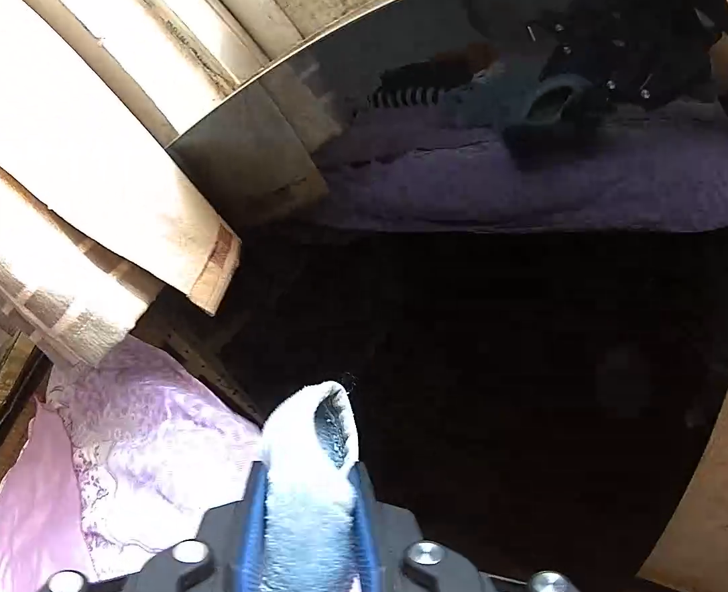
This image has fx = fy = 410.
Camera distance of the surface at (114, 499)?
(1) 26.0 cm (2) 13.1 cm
(1) 26.0 cm
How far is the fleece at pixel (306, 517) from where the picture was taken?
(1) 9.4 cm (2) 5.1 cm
(1) 9.4 cm
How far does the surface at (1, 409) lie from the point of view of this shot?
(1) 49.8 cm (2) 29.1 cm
(1) 49.8 cm
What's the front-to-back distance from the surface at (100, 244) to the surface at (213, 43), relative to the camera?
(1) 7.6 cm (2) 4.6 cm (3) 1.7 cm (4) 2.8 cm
(1) 7.6 cm
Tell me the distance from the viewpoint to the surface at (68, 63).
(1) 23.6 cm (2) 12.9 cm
(1) 23.6 cm
